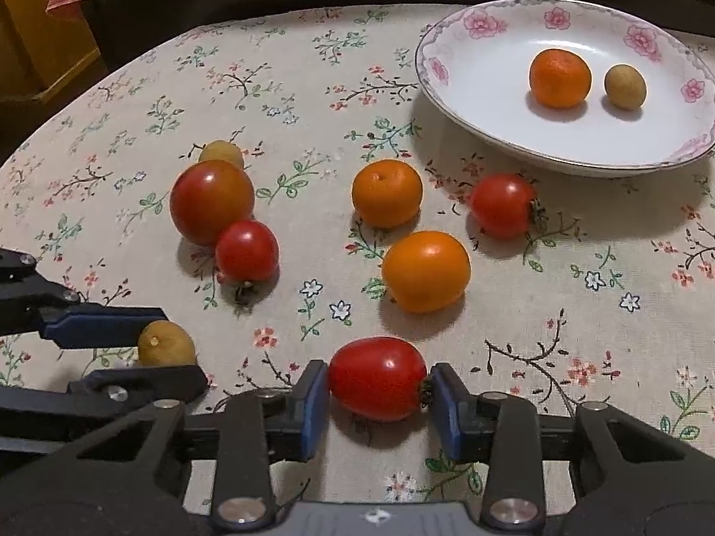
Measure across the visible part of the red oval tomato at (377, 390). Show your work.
Physical size ≈ 2.7 cm
Edge pixels: (377, 336), (377, 422)
Size in pixels = 422 − 336 = 86 px
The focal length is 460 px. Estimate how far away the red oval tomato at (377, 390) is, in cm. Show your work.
Distance = focal length × physical size / size in pixels = 460 × 2.7 / 86 = 14.4 cm
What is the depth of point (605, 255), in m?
0.189
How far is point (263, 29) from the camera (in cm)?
36.7
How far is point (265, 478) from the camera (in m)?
0.064
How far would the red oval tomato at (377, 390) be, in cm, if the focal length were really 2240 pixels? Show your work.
Distance = focal length × physical size / size in pixels = 2240 × 2.7 / 86 = 70.3 cm
